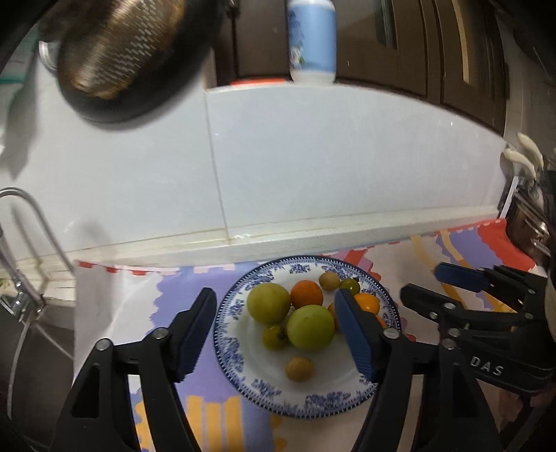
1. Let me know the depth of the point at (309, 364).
approximately 17.5 cm
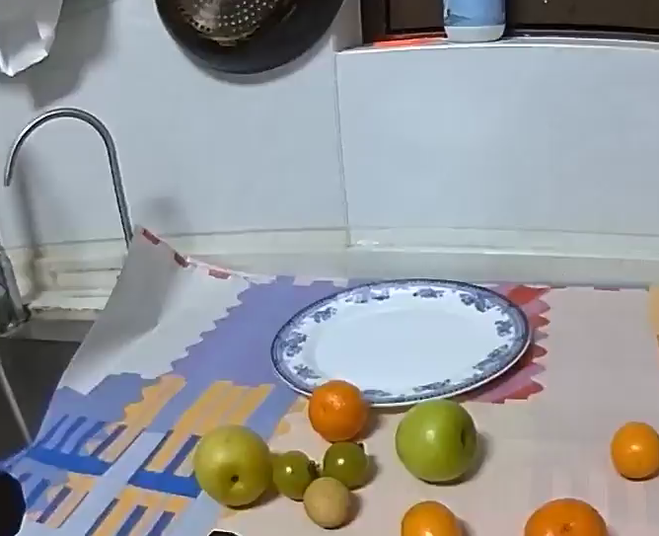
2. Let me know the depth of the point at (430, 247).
approximately 61.2 cm
